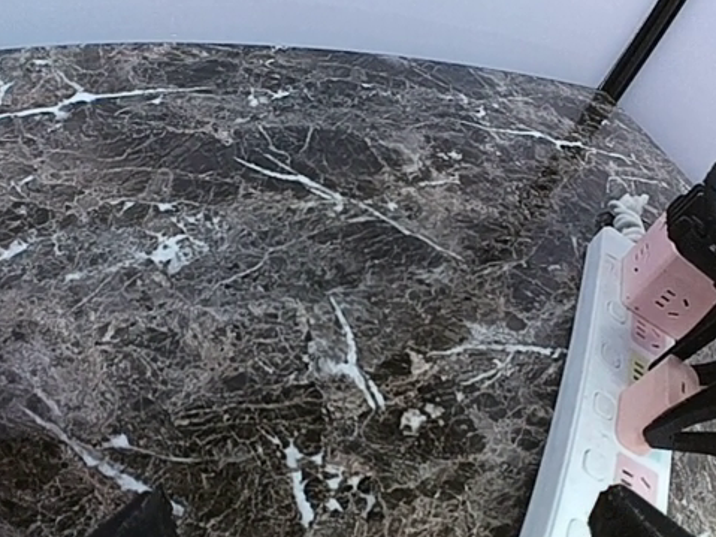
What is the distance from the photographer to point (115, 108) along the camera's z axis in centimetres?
33.2

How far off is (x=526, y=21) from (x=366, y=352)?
0.540 meters

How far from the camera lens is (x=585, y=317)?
0.322 meters

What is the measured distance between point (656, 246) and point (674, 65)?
58.0 cm

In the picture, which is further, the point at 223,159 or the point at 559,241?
the point at 559,241

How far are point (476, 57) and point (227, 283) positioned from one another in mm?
503

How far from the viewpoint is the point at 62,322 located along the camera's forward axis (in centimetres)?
22.5

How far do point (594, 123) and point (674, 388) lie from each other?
48.7 cm

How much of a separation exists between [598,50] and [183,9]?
0.633 m

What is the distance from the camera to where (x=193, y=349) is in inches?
9.55

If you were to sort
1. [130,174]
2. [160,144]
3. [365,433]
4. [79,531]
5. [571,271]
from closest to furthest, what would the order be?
1. [79,531]
2. [365,433]
3. [130,174]
4. [160,144]
5. [571,271]

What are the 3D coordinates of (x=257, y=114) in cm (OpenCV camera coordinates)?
(-7.8, -11.9, 38.1)

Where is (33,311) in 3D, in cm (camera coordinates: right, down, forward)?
(-16.3, 2.3, 22.2)

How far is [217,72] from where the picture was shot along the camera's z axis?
40.1 cm

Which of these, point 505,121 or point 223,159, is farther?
point 505,121

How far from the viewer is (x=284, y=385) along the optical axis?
0.247 meters

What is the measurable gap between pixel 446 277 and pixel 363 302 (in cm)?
6.6

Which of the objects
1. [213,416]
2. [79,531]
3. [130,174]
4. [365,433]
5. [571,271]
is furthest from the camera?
[571,271]

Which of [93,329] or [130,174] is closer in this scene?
[93,329]

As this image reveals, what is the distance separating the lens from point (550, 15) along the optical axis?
0.608 m

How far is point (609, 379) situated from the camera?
0.918ft

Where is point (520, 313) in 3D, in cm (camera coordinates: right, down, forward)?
(11.0, 3.1, 33.3)

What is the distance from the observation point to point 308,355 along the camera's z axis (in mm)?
263
